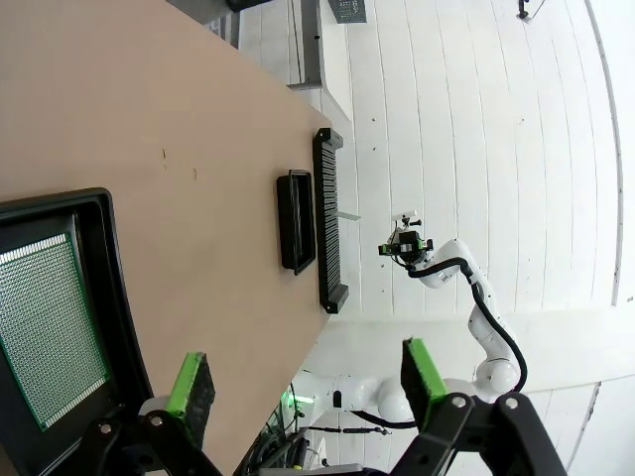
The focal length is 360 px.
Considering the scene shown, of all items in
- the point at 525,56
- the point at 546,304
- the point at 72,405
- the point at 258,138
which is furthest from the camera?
the point at 546,304

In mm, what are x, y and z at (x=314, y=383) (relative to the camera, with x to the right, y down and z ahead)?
(-11, 434, 1055)

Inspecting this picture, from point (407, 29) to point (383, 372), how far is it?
2115mm

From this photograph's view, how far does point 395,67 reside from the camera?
1904 mm

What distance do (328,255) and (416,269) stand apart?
0.875 ft

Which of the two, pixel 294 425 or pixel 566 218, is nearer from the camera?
pixel 294 425

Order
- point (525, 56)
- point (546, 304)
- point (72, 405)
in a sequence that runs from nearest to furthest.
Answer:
point (72, 405), point (525, 56), point (546, 304)

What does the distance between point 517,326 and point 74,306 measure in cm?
228.0

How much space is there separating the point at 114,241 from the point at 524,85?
2.260 m

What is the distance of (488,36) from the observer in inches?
68.46

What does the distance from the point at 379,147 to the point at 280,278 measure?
156.0 centimetres

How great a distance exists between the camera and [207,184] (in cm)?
39.9

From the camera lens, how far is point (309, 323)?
814 millimetres

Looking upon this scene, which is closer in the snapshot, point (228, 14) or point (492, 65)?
point (492, 65)

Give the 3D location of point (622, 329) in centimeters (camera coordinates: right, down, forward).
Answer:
(209.3, 59.5, 176.1)

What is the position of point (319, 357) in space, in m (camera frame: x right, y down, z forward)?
(0.016, 0.728, 2.206)

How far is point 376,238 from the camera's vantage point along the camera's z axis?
208.7cm

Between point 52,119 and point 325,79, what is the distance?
987 millimetres

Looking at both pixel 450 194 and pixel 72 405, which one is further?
pixel 450 194

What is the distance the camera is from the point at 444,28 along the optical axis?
1.789 m

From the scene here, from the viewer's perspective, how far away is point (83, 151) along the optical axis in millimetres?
218

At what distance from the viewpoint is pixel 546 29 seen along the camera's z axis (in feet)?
5.394

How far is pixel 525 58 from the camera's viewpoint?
5.627 feet
